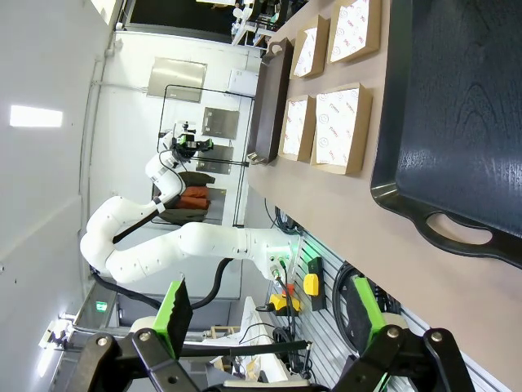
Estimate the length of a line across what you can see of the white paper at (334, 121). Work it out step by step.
Physical size ≈ 13.0 cm
Endpoints: (331, 163), (338, 91)
Size in pixels = √((338 − 331)² + (163 − 91)²) = 72 px
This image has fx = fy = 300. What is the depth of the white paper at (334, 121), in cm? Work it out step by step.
Depth = focal length × physical size / size in pixels = 300 × 13.0 / 72 = 54.2 cm
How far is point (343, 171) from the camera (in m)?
0.457
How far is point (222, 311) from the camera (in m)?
4.743
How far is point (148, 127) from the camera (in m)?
3.998
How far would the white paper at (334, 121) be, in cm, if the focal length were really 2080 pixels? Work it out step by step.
Depth = focal length × physical size / size in pixels = 2080 × 13.0 / 72 = 375.6 cm
